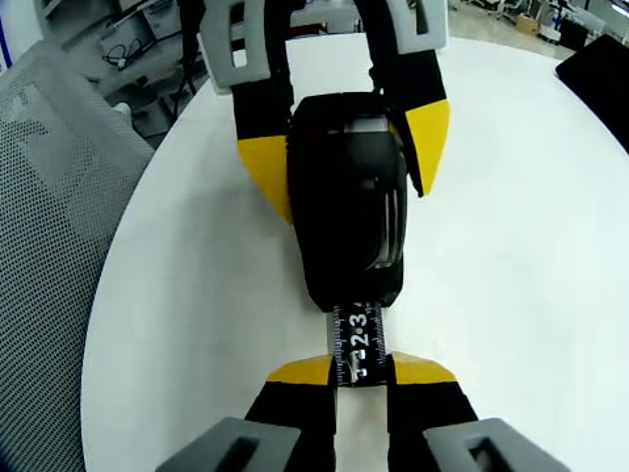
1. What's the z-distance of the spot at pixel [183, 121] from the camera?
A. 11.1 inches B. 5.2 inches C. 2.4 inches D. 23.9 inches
A. 11.1 inches
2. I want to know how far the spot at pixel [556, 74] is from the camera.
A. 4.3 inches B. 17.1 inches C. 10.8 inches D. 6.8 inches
C. 10.8 inches
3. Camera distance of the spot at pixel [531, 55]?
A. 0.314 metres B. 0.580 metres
A. 0.314 metres
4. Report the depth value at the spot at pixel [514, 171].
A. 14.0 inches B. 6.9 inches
B. 6.9 inches
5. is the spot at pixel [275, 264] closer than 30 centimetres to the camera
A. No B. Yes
B. Yes
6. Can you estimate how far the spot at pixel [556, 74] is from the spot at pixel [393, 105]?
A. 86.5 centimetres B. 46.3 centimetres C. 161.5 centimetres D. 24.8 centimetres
B. 46.3 centimetres
